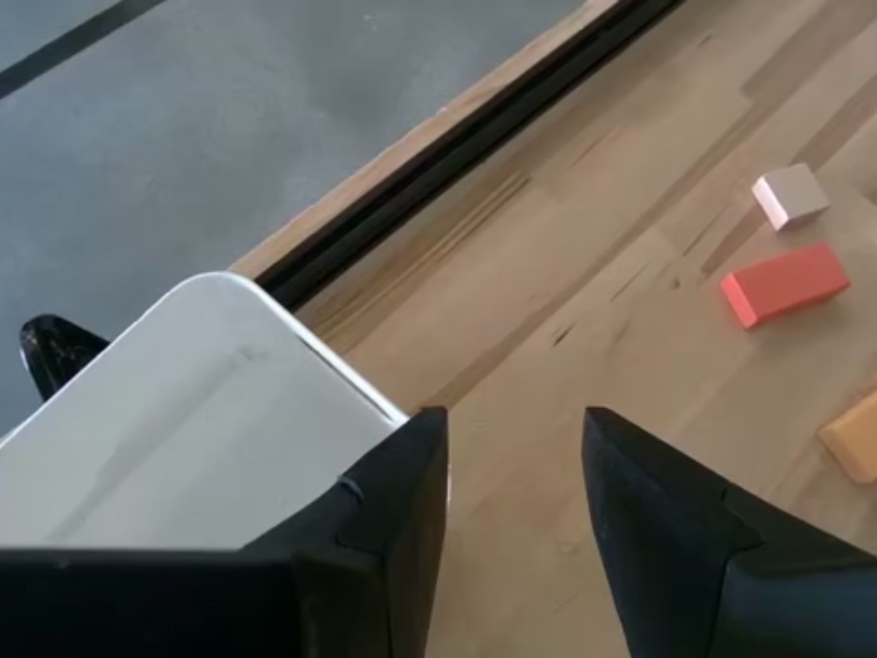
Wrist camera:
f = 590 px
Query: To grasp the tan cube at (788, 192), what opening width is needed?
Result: ~3.3 cm
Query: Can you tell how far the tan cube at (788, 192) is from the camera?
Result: ~33.7 cm
